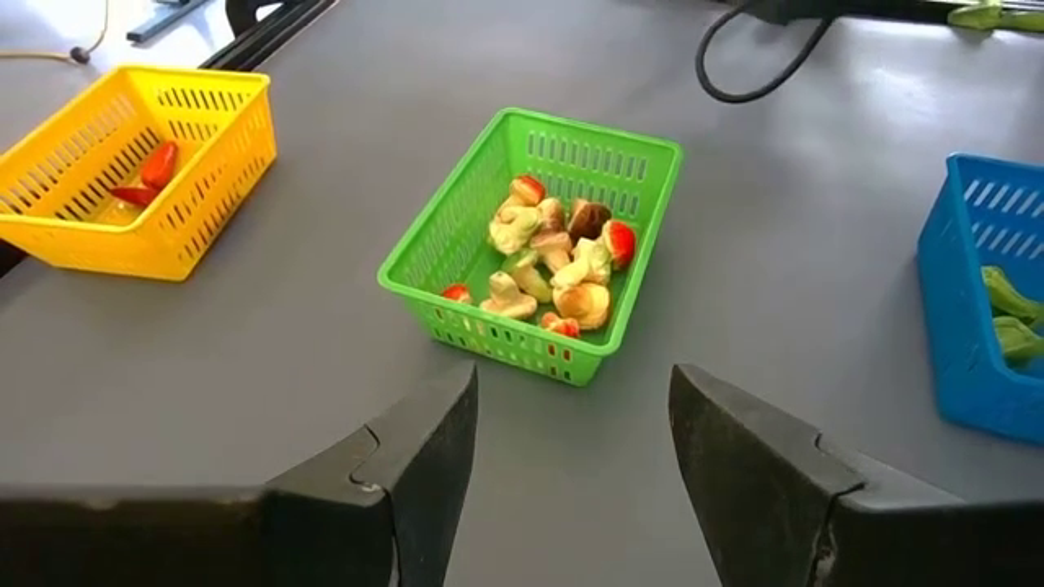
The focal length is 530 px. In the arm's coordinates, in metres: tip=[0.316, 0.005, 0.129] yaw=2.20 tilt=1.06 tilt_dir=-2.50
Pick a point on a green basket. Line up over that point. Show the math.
Green basket: pixel (607, 165)
Going straight down, the gripper lands at: (557, 567)
Gap right in the picture ≈ 0.036 m
Gap up in the picture ≈ 0.211 m
Picture right, in the arm's axes = (cos(yaw), sin(yaw)) = (cos(2.20), sin(2.20)) = (-0.589, 0.808)
Picture up, in the arm's axes = (-sin(yaw), cos(yaw)) = (-0.808, -0.589)
Move = gap right * picture right + gap up * picture up = 0.036 * (-0.589, 0.808) + 0.211 * (-0.808, -0.589) = (-0.192, -0.095) m
New position = tip + move = (0.316, 0.005) + (-0.192, -0.095) = (0.124, -0.090) m
Distance to move = sqrt((-0.192)^2 + (-0.095)^2) = 0.214 m
Lined up already (within 0.02 m)? 0.214 >= 0.02, so no
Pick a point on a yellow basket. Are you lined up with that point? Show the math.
Yellow basket: pixel (147, 106)
Going straight down, the gripper lands at: (557, 567)
Gap right in the picture ≈ -0.286 m
Gap up in the picture ≈ 0.292 m
Picture right, in the arm's axes = (cos(yaw), sin(yaw)) = (cos(2.20), sin(2.20)) = (-0.589, 0.808)
Picture up, in the arm's axes = (-sin(yaw), cos(yaw)) = (-0.808, -0.589)
Move = gap right * picture right + gap up * picture up = -0.286 * (-0.589, 0.808) + 0.292 * (-0.808, -0.589) = (-0.067, -0.403) m
New position = tip + move = (0.316, 0.005) + (-0.067, -0.403) = (0.249, -0.398) m
Distance to move = sqrt((-0.067)^2 + (-0.403)^2) = 0.409 m
Lined up (within 0.02 m)? 0.409 >= 0.02, so no
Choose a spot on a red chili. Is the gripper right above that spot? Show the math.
Red chili: pixel (157, 172)
Going straight down, the gripper lands at: (557, 567)
Gap right in the picture ≈ -0.270 m
Gap up in the picture ≈ 0.246 m
Picture right, in the arm's axes = (cos(yaw), sin(yaw)) = (cos(2.20), sin(2.20)) = (-0.589, 0.808)
Picture up, in the arm's axes = (-sin(yaw), cos(yaw)) = (-0.808, -0.589)
Move = gap right * picture right + gap up * picture up = -0.270 * (-0.589, 0.808) + 0.246 * (-0.808, -0.589) = (-0.040, -0.363) m
New position = tip + move = (0.316, 0.005) + (-0.040, -0.363) = (0.276, -0.358) m
Distance to move = sqrt((-0.040)^2 + (-0.363)^2) = 0.365 m
Lined up (within 0.02 m)? 0.365 >= 0.02, so no
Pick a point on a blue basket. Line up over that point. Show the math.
Blue basket: pixel (984, 227)
Going straight down, the gripper lands at: (557, 567)
Gap right in the picture ≈ 0.255 m
Gap up in the picture ≈ 0.175 m
Picture right, in the arm's axes = (cos(yaw), sin(yaw)) = (cos(2.20), sin(2.20)) = (-0.589, 0.808)
Picture up, in the arm's axes = (-sin(yaw), cos(yaw)) = (-0.808, -0.589)
Move = gap right * picture right + gap up * picture up = 0.255 * (-0.589, 0.808) + 0.175 * (-0.808, -0.589) = (-0.292, 0.103) m
New position = tip + move = (0.316, 0.005) + (-0.292, 0.103) = (0.024, 0.108) m
Distance to move = sqrt((-0.292)^2 + 0.103^2) = 0.310 m
Lined up already (within 0.02 m)? 0.310 >= 0.02, so no
